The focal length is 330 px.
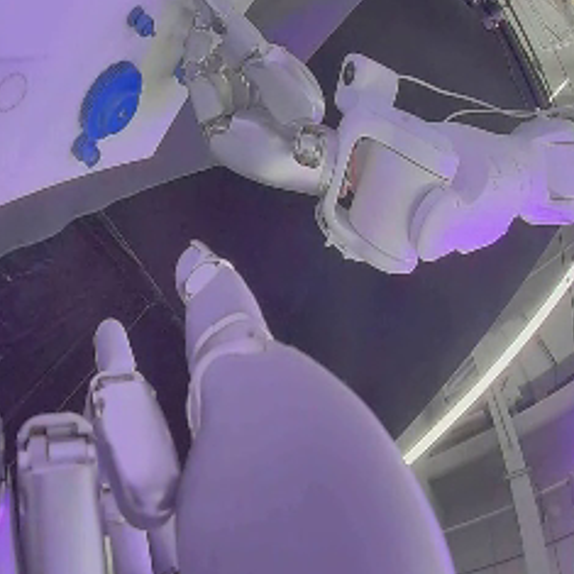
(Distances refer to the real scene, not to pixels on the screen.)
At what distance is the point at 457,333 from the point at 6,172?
1.462 meters

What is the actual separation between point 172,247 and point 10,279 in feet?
1.583

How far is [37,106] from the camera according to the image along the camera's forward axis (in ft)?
0.582

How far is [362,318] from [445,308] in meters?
0.370

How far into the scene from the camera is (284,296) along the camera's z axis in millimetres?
1123

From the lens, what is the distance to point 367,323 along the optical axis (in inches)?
47.89

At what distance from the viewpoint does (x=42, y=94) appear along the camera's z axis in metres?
0.175

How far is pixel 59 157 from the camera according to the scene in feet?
0.784

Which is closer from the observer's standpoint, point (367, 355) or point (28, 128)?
point (28, 128)

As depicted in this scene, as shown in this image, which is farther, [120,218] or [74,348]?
[120,218]

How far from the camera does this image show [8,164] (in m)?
0.182

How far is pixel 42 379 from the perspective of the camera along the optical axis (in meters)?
0.599

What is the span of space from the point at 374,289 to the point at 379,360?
0.225m

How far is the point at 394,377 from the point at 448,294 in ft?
1.119

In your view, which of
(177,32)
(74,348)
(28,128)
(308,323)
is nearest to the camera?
(28,128)

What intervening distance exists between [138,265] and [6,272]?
1.318 feet

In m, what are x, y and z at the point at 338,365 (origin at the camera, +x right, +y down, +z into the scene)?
(0.195, 0.227, 1.217)

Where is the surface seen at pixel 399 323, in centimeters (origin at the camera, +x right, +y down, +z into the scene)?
(43.1, 9.8, 124.5)

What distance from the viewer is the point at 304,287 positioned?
1.134 metres

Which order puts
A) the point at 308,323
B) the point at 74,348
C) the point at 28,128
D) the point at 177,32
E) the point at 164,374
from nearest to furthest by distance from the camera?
the point at 28,128
the point at 177,32
the point at 74,348
the point at 164,374
the point at 308,323

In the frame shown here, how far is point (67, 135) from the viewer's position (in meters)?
0.229

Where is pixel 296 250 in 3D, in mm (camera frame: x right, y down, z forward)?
(34, -96, 1104)
